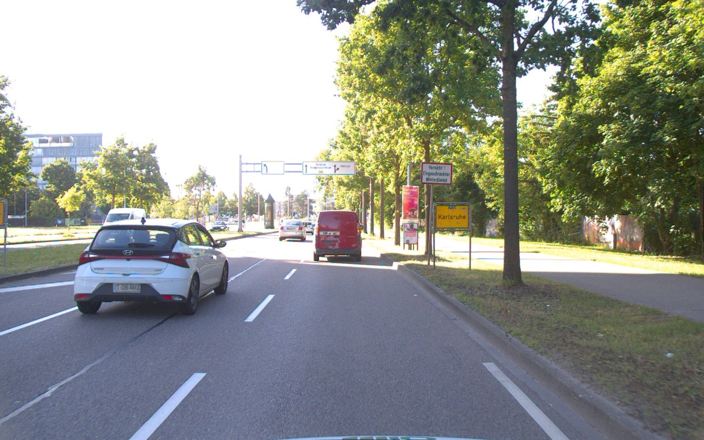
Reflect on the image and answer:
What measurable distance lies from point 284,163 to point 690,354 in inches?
2002

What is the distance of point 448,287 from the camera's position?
11399mm

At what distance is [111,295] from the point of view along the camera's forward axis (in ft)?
26.0

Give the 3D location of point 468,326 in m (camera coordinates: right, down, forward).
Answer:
(1.57, 1.49, 8.41)

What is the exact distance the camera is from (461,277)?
13.4 m

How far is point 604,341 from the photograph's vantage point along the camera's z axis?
6524 mm

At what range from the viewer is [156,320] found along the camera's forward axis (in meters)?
8.72

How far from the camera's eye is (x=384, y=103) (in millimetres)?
19906

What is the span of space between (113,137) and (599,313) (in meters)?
59.8

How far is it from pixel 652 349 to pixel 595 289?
518cm

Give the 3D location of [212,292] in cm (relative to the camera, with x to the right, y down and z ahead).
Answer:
(-268, 133, 1089)

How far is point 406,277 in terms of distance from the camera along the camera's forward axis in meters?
15.1

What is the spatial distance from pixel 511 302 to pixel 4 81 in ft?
114

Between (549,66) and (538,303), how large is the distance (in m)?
4.84

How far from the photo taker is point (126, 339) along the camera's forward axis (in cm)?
738

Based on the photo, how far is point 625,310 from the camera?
28.8 ft

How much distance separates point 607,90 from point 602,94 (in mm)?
283

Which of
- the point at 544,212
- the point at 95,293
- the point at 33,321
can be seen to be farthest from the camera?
the point at 544,212

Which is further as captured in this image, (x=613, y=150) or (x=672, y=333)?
(x=613, y=150)

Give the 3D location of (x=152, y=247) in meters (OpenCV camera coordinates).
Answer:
(-2.84, 0.41, 8.20)

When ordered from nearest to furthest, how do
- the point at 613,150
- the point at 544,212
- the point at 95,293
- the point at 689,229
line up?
the point at 95,293 < the point at 613,150 < the point at 689,229 < the point at 544,212

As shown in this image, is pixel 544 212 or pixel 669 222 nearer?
pixel 669 222

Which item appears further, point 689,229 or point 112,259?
point 689,229
